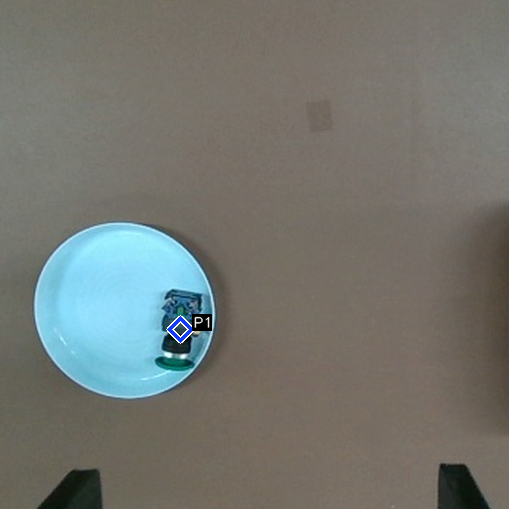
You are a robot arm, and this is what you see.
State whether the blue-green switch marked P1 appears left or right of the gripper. Left, as far as I can tell.
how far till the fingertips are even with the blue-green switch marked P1 About 406 mm along the axis.
